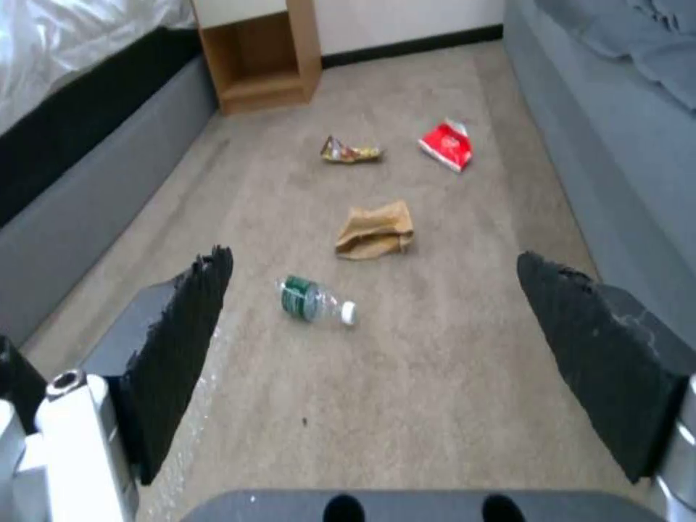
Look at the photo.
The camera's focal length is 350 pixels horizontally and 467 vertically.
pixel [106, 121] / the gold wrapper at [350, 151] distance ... 75.6 centimetres.
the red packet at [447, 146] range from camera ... 99.5 centimetres.
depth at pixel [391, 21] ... 158.5 centimetres.
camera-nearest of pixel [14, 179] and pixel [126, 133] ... Pixel [14, 179].
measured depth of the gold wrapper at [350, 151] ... 111.9 centimetres.
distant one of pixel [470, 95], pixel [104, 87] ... Pixel [470, 95].
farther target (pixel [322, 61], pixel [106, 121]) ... Pixel [322, 61].
